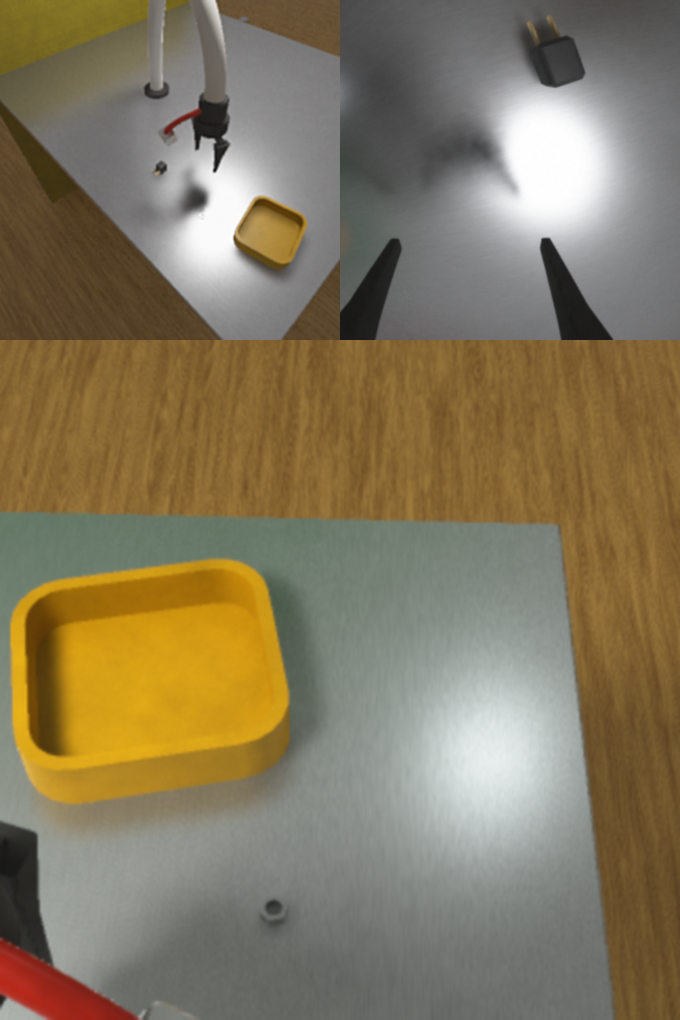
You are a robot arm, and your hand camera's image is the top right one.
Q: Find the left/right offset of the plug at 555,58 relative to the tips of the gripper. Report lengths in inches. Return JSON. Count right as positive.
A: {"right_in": 1.8}
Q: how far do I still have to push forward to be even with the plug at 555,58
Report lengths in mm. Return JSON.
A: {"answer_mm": 16}
